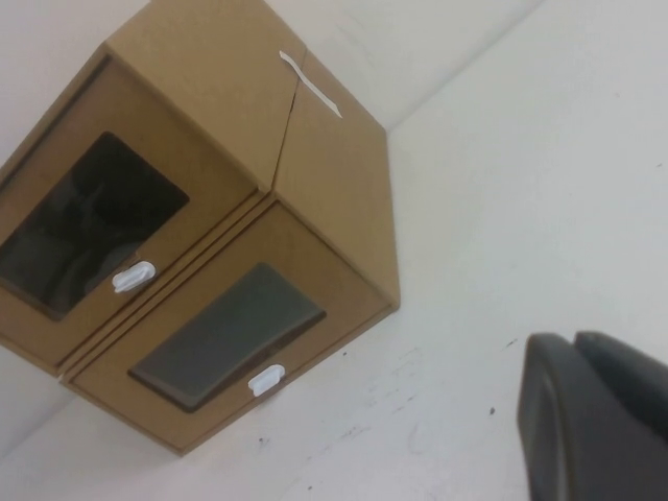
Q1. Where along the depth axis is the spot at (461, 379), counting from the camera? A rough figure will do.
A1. approx. 41 cm

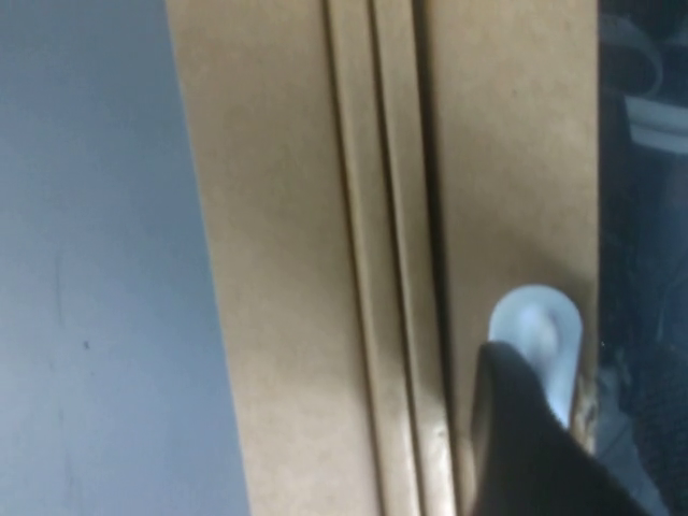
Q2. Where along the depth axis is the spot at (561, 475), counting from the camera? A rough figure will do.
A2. approx. 7 cm

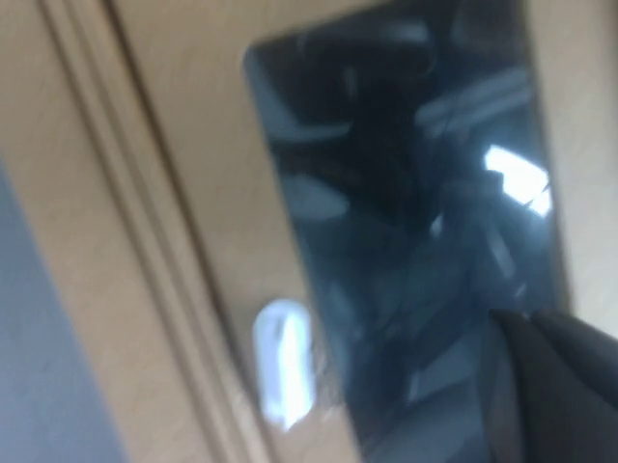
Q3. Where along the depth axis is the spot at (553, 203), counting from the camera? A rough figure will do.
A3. approx. 18 cm

